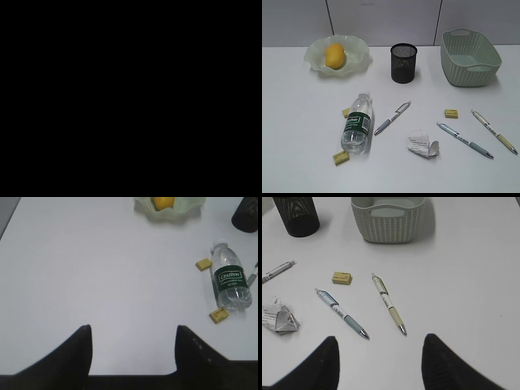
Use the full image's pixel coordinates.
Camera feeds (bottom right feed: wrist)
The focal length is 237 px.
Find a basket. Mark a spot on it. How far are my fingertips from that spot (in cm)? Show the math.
Where the fingertips would meet: at (381, 354), depth ≈ 12.1 cm
Basket: at (387, 218), depth ≈ 45.0 cm
Forward = object depth - fingertip depth = 45.0 - 12.1 = 32.9 cm
Right of the fingertips ≈ 0.9 cm
Down from the fingertips ≈ -18.7 cm
Total distance = sqrt(forward^2 + right^2 + down^2) = sqrt(32.9^2 + 0.9^2 + (-18.7)^2) = 37.9 cm
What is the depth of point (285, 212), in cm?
50.6
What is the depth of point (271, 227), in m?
0.569
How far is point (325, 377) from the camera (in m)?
0.096
